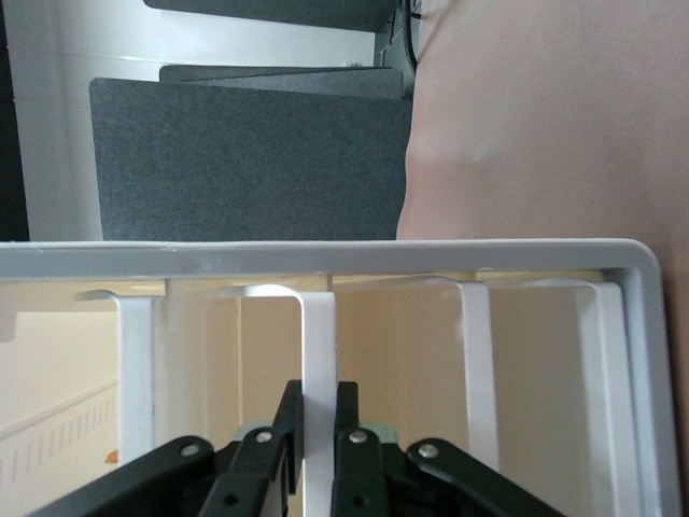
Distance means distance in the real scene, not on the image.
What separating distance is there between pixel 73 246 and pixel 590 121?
0.26 m

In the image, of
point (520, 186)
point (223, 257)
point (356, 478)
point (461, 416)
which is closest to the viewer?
point (356, 478)

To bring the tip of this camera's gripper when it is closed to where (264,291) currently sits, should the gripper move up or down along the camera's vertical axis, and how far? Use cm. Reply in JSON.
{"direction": "up", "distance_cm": 5.1}

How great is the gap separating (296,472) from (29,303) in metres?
0.14

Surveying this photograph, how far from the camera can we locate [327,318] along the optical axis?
0.502 feet

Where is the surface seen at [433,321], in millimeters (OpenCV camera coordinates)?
(40, 27, 194)

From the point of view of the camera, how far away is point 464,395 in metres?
0.17

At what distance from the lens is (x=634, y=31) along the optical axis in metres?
0.20

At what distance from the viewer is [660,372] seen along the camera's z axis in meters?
0.18

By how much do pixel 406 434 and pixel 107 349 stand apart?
196 mm

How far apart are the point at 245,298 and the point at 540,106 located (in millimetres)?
230

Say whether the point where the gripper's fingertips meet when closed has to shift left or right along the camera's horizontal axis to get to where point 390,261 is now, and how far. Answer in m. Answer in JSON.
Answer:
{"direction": "right", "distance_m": 0.027}

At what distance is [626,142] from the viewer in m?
0.21

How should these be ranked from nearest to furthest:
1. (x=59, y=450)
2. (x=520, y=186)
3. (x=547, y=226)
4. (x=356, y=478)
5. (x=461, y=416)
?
(x=356, y=478) < (x=461, y=416) < (x=59, y=450) < (x=547, y=226) < (x=520, y=186)

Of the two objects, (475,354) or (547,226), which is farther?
(547,226)

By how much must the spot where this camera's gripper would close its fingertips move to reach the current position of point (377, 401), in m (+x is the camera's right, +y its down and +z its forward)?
(0.026, 0.011, 0.056)

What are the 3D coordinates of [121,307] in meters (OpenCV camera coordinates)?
(-0.083, 0.016, 0.152)

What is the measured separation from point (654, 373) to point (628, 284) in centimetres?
4.0

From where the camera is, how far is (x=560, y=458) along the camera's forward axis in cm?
19.6

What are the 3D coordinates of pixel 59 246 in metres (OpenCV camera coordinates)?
(-0.102, -0.006, 0.146)

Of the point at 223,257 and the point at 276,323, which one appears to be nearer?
the point at 223,257

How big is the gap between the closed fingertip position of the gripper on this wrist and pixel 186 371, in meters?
0.06

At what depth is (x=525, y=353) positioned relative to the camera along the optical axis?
0.19 m

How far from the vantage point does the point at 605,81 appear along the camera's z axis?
0.733ft

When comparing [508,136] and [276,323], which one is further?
[508,136]

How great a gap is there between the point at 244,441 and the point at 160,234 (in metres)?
2.57

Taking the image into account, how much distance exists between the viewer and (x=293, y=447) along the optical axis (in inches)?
5.07
